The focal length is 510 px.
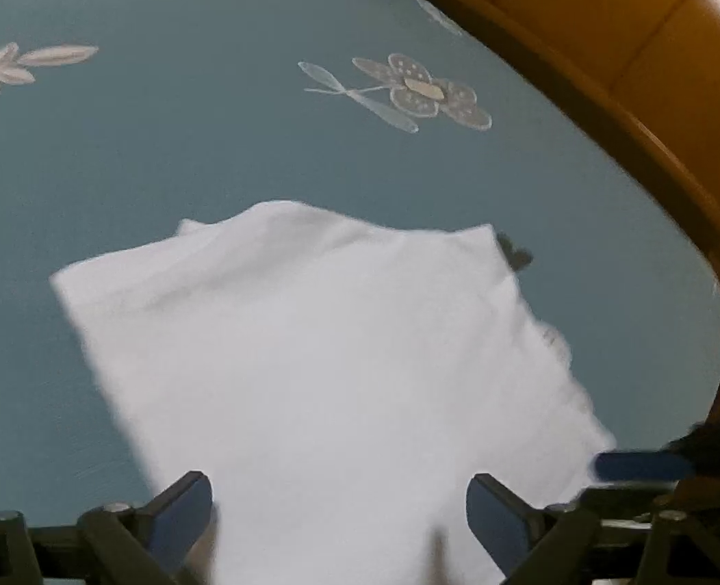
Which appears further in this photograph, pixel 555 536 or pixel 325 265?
pixel 325 265

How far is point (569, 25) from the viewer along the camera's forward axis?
0.692 m

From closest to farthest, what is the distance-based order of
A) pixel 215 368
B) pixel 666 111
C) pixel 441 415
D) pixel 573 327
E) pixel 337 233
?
pixel 215 368, pixel 441 415, pixel 337 233, pixel 573 327, pixel 666 111

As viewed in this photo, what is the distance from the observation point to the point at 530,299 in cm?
36.8

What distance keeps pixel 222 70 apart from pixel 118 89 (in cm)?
10.1

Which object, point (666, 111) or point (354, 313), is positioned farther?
point (666, 111)

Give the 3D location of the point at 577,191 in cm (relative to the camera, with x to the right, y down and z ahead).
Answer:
(24.9, -12.2, 54.8)

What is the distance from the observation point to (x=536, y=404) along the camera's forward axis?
27.1cm

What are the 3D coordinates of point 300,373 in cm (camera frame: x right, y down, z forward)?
(-2.6, 3.6, 22.6)

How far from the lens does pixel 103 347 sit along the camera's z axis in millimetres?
189

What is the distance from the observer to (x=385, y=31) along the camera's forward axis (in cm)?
63.0

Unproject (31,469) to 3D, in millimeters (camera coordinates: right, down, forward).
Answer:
(-128, 65, 161)

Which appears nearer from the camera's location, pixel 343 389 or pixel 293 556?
pixel 293 556

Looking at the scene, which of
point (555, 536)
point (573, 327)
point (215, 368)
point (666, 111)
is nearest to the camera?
point (555, 536)

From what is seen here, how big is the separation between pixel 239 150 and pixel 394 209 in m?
0.116

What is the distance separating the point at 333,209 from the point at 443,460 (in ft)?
0.592

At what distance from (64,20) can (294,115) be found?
9.85 inches

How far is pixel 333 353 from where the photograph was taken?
9.49 inches

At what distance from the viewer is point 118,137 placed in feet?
0.979

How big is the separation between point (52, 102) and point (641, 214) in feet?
2.193

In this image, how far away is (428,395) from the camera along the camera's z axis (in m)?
0.248

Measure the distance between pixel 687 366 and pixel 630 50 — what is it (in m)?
0.499

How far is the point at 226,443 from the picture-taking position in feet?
0.634
